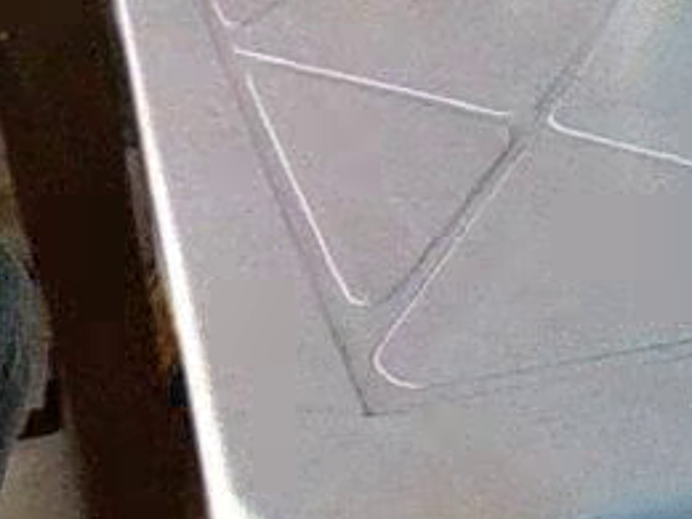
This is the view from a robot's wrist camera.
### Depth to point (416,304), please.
216 millimetres

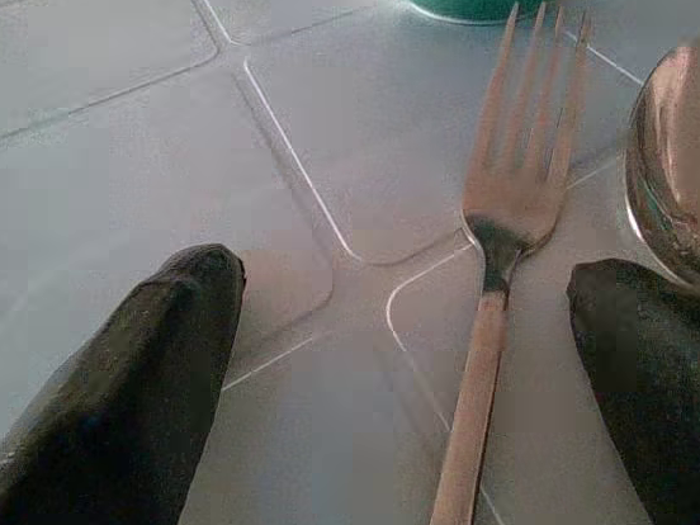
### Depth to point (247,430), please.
93 millimetres

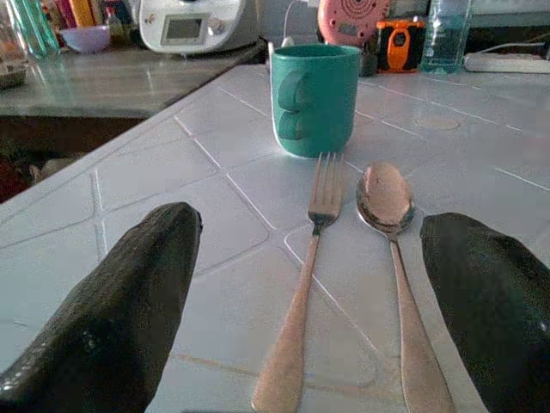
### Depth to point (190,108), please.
483 millimetres

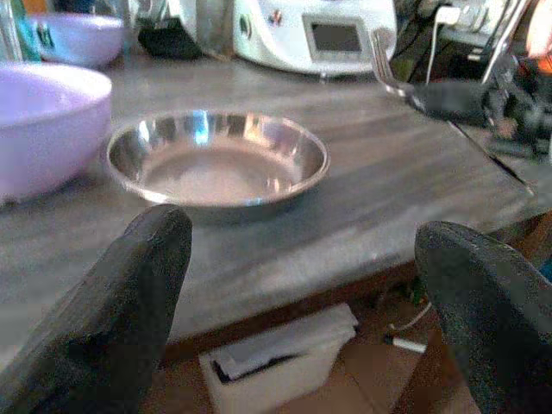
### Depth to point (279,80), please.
557 millimetres

